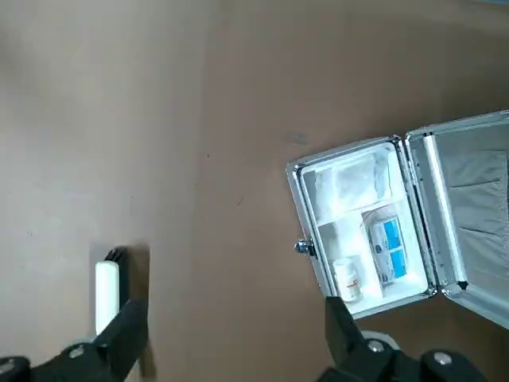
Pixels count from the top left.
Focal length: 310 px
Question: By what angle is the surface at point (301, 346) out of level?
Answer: Approx. 0 degrees

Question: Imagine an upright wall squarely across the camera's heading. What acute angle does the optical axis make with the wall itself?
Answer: Approx. 6 degrees

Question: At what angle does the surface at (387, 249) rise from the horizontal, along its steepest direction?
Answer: Approx. 3 degrees

